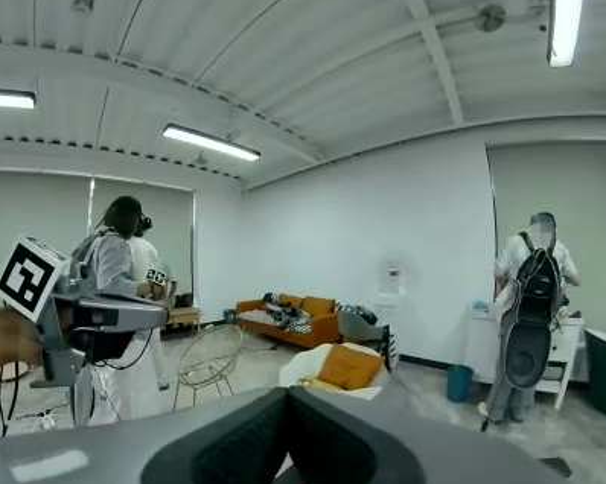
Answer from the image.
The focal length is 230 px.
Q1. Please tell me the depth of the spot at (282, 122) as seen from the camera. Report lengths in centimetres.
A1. 273.7 centimetres

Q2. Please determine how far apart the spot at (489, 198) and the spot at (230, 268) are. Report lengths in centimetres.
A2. 428.9 centimetres

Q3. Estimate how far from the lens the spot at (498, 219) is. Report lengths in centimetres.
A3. 214.8 centimetres

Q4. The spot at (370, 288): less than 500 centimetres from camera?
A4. yes

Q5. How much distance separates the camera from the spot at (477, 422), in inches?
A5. 48.8 inches

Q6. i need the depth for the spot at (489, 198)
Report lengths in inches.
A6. 85.6 inches

